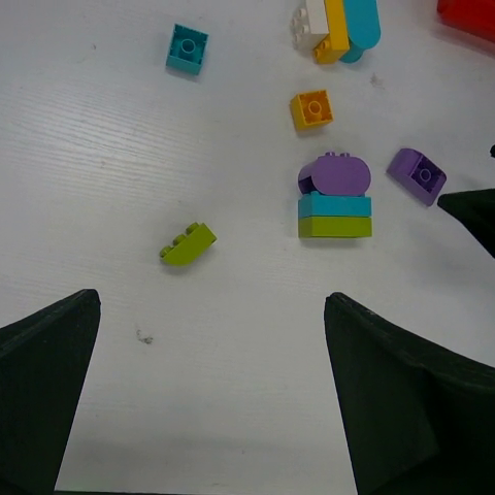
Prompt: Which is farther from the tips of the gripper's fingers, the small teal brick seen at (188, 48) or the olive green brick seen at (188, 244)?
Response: small teal brick

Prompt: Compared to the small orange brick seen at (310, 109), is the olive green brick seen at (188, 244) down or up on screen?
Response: down

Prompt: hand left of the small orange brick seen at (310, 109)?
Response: yes

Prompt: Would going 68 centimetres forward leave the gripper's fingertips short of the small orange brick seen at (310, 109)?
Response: no

